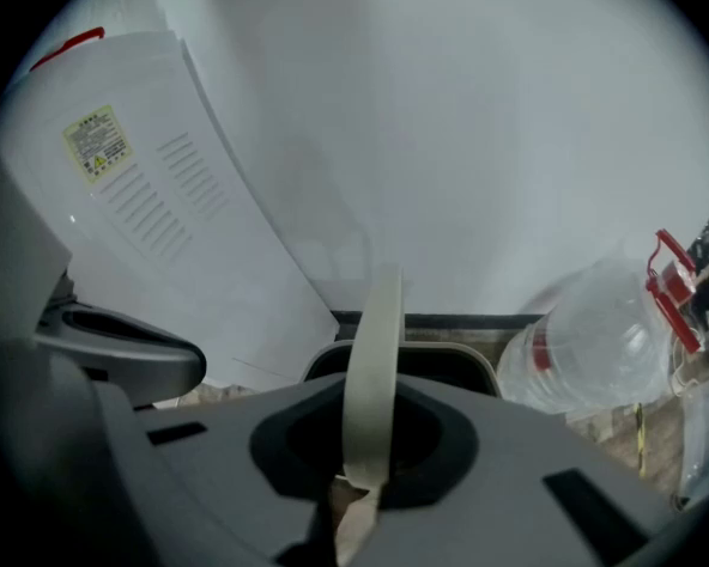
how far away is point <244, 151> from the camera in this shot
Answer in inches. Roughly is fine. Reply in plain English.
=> The depth is 9 inches.
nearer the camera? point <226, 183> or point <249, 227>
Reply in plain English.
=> It looks like point <226, 183> is nearer.
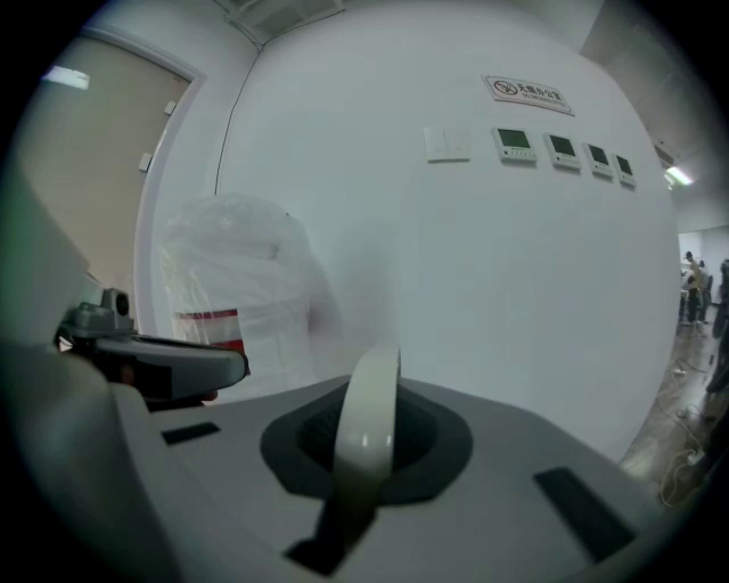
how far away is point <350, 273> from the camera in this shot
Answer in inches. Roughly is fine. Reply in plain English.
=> The depth is 14 inches.
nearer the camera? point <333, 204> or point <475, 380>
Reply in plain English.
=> It looks like point <475, 380> is nearer.
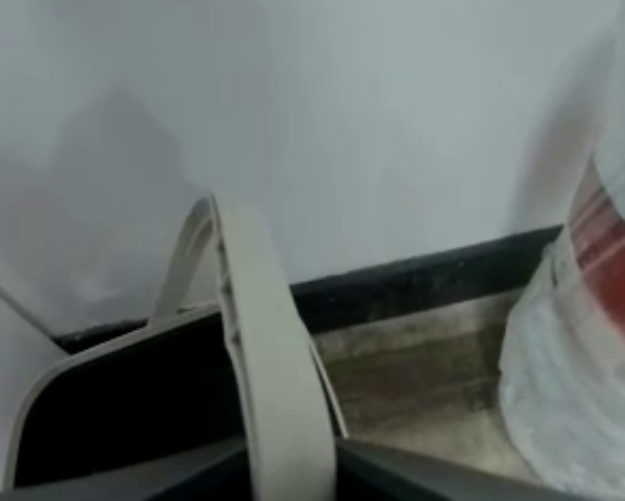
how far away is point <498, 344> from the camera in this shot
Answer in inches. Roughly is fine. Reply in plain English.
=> The depth is 15 inches.
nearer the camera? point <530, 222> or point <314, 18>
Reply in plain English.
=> It looks like point <314, 18> is nearer.
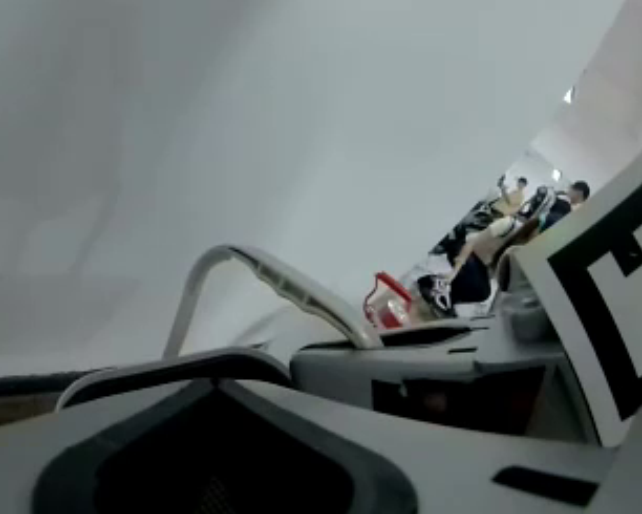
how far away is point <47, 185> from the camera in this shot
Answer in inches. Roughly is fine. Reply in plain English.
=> The depth is 8 inches.
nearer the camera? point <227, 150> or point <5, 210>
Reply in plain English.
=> It looks like point <5, 210> is nearer.
